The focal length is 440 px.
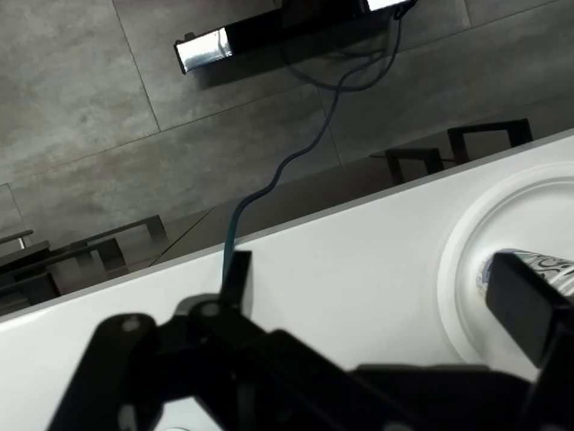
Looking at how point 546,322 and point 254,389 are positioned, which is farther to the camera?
point 546,322

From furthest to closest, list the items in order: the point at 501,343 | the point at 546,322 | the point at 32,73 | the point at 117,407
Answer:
the point at 32,73 > the point at 501,343 > the point at 546,322 > the point at 117,407

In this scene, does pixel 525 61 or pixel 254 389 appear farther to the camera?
pixel 525 61

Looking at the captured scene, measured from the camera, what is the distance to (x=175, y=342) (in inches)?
4.37

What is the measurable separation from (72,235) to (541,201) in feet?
3.917

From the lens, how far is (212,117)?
3.985ft

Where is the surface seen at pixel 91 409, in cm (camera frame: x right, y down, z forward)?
(-3.6, 3.6, 8.2)

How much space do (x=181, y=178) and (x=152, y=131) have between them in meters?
0.151

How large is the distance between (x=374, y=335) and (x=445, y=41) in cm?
101.8

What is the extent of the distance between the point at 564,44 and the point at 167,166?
113.1cm

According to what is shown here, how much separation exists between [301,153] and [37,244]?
2.423ft

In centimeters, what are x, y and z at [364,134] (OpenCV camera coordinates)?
(21.6, -22.3, 122.4)

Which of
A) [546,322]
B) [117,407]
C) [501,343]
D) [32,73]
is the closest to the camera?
[117,407]

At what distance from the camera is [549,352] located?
0.092 m

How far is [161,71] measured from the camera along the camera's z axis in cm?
119.7

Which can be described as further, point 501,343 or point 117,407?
point 501,343

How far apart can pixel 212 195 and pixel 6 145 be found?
0.579 meters

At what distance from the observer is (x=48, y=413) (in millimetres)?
436

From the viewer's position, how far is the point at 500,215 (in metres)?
0.413

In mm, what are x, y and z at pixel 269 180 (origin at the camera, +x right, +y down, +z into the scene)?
(-48, -100, 1239)

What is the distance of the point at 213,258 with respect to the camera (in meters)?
0.417

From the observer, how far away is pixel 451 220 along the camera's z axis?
41.7 centimetres

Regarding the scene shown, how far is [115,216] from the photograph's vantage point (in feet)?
4.093
